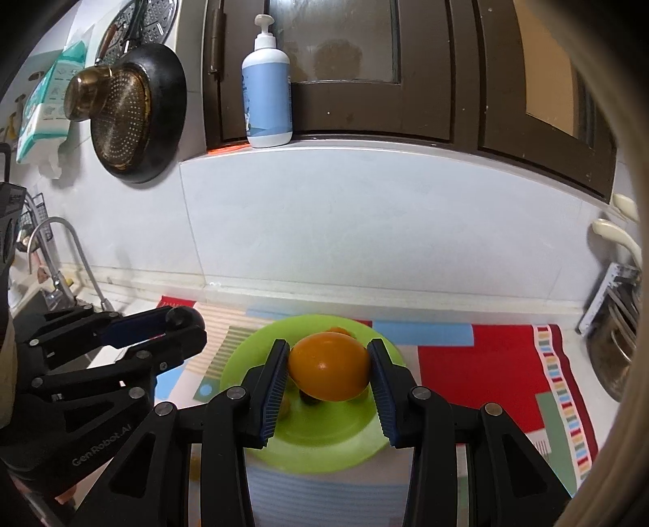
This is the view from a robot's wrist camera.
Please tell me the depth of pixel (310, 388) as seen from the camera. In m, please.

I'd say 0.096 m.

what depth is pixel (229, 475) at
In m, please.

It's about 0.040 m away.

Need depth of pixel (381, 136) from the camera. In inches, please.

I'd estimate 11.3 in.

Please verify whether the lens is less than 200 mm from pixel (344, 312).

nope

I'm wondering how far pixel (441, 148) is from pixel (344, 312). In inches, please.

Roughly 10.5 in.

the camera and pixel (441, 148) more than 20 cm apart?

yep

